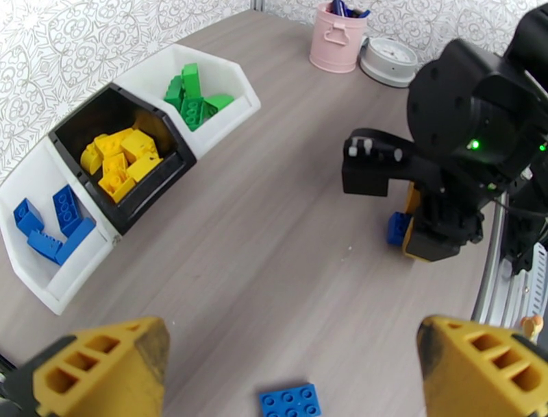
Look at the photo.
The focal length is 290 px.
Query: what is distance of the yellow lego located at (116, 183) to the camera
[m] Leave out the unit.
Result: 0.276
Query: How far off is the blue lego located at (297, 401) from the fingertips in each gripper direction, in m? Leave out the unit. Positive means left and up and forward.
Result: -0.007, -0.154, 0.036
Query: Say the depth of the blue brick located at (398, 223). [m] Leave out the unit.
Result: 0.293
Query: do i go right to grab the yellow lego located at (116, 183)?
Result: No
Query: Which direction, left or right, aligns the end effector with the blue brick located at (398, 223)?
Result: right
